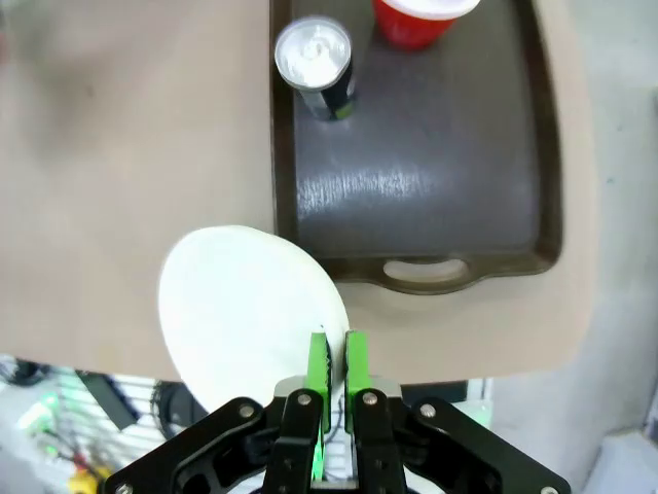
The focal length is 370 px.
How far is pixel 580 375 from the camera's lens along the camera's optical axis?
1338 mm

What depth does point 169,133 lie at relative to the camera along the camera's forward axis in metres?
0.355

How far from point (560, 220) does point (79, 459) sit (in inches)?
35.63

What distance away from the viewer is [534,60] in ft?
1.047

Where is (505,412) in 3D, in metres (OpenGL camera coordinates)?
(0.727, -0.667, -1.377)

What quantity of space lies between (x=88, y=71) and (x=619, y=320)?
1893mm

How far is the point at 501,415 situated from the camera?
138.0 centimetres

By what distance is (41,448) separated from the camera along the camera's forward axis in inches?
20.55

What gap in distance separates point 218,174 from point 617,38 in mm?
1786

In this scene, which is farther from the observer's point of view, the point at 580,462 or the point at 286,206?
the point at 580,462

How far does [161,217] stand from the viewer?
369 millimetres

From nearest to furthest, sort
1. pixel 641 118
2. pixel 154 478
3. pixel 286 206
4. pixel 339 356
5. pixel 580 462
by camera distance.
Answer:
pixel 154 478 < pixel 339 356 < pixel 286 206 < pixel 641 118 < pixel 580 462

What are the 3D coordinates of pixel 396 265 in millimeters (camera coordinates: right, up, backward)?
(61, -10, -365)

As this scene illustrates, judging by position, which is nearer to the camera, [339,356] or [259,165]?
[339,356]

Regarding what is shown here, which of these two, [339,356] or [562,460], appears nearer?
[339,356]

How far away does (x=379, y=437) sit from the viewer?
89 mm

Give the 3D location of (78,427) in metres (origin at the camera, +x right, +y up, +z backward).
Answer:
(-0.528, -0.357, -0.585)

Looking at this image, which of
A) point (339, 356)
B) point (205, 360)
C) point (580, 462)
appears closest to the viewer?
point (339, 356)

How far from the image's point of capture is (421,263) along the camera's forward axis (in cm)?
36.3

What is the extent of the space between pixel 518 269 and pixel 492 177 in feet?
0.313

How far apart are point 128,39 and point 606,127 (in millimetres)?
1610

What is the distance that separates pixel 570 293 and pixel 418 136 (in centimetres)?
24.6

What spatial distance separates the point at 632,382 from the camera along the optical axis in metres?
1.335
